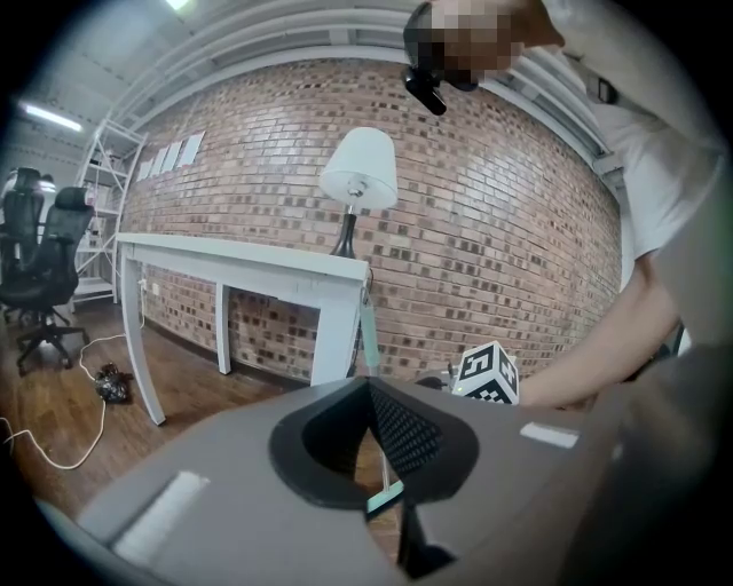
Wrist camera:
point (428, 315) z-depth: 86 centimetres.
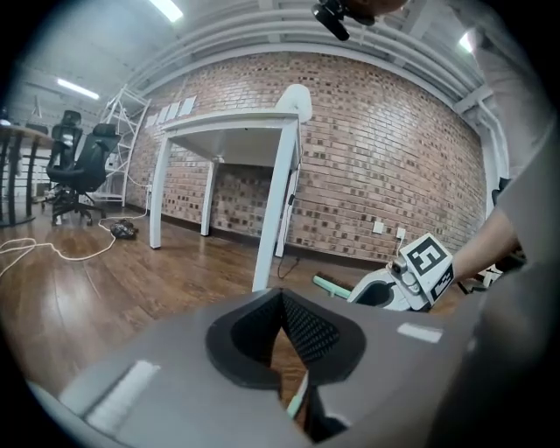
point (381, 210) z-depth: 96 centimetres.
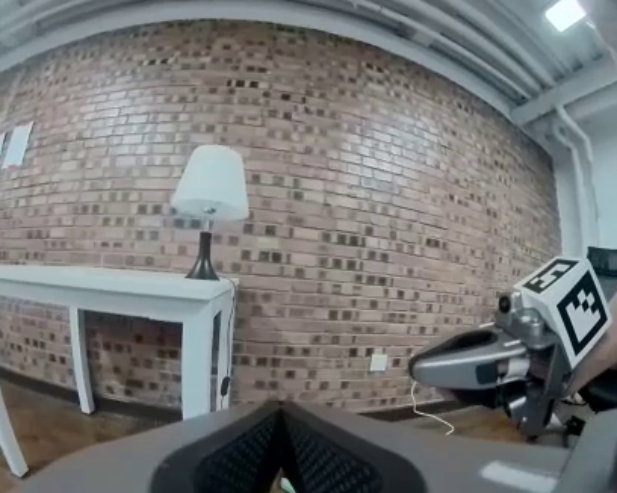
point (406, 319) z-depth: 116 centimetres.
